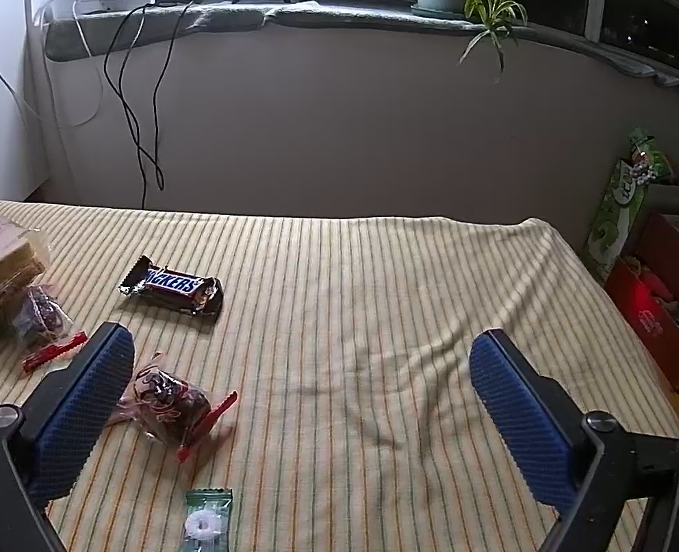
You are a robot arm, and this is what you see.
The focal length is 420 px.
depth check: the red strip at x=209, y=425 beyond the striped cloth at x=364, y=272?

Nope

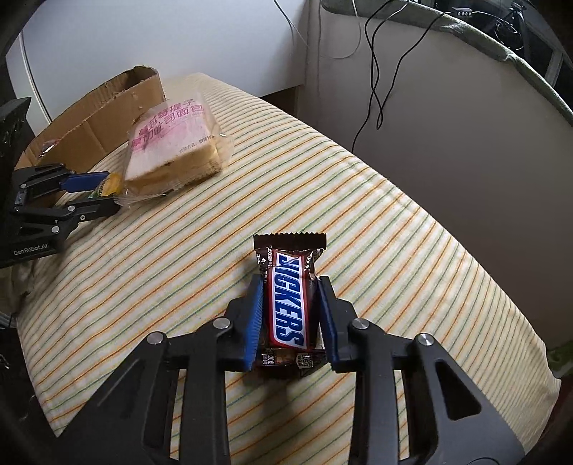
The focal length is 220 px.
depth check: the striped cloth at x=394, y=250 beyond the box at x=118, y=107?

Nope

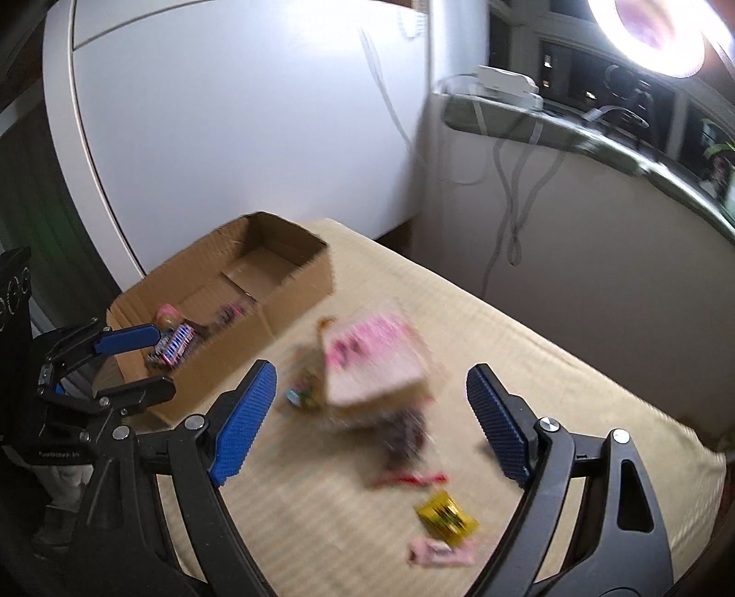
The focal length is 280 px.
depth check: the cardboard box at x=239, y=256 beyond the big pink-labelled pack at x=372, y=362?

Yep

